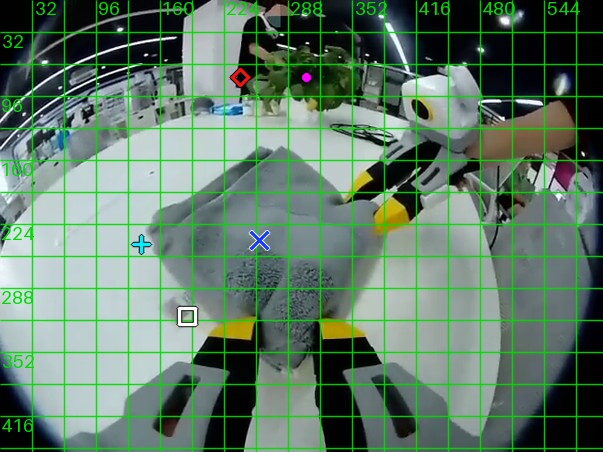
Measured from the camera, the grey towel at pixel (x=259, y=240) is 5.6 inches away.
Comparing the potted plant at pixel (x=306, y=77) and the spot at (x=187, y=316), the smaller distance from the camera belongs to the spot at (x=187, y=316).
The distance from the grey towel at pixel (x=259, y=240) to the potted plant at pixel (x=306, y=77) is 22.8 inches.
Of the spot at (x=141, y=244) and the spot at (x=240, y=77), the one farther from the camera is the spot at (x=240, y=77).
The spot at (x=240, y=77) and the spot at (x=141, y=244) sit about 60.6 inches from each other.
